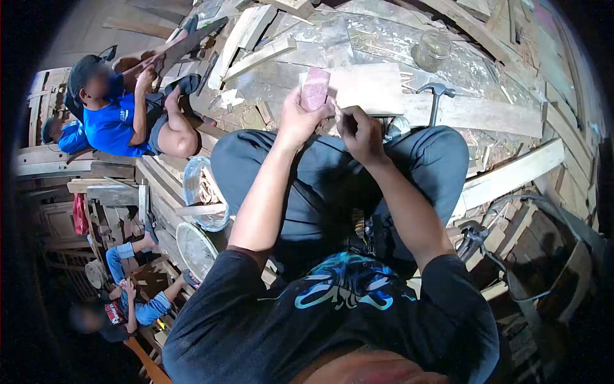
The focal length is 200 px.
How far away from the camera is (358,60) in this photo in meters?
0.566

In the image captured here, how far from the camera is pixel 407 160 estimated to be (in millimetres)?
388

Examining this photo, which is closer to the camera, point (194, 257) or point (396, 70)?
point (396, 70)

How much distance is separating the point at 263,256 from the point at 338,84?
1.467 feet

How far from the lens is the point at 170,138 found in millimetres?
632

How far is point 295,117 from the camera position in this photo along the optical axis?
1.011ft

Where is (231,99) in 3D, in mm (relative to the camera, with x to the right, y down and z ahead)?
(-384, -411, 784)

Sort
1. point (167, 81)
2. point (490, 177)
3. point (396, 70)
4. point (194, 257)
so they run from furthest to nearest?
point (167, 81) → point (194, 257) → point (490, 177) → point (396, 70)

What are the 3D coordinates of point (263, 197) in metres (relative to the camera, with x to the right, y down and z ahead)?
(-0.089, 0.016, 0.334)

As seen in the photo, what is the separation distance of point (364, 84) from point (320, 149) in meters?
0.207

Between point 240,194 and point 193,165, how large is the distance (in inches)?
14.15

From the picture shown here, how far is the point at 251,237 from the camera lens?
33.7 centimetres

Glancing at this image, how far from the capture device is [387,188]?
1.179 ft

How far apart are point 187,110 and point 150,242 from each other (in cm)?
121.3

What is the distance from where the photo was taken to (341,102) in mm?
461

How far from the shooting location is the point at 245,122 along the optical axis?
786 mm

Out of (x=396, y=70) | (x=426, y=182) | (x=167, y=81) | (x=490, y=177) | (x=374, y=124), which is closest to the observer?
(x=374, y=124)

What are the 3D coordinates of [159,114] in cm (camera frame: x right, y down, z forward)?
(-82.5, -39.8, 74.7)

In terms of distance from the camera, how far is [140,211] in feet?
4.460

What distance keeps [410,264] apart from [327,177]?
302 mm

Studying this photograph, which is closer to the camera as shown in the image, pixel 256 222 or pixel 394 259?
pixel 256 222

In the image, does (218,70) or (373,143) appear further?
(218,70)

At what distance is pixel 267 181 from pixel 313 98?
165 millimetres
